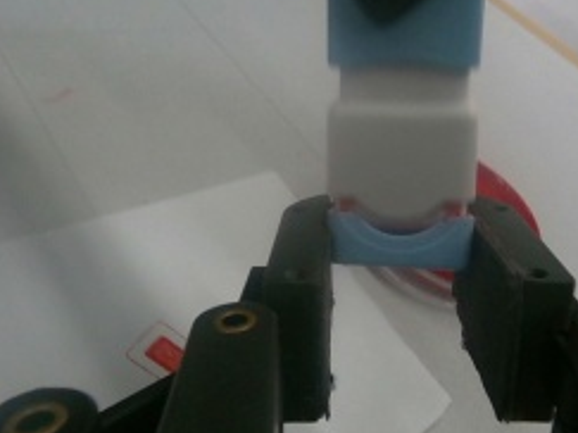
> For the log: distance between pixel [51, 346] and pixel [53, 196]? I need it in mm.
51 mm
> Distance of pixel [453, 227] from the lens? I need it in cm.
8.4 cm
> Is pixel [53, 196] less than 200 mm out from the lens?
yep
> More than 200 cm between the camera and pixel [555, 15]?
nope
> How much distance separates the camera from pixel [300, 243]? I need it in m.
0.083 m
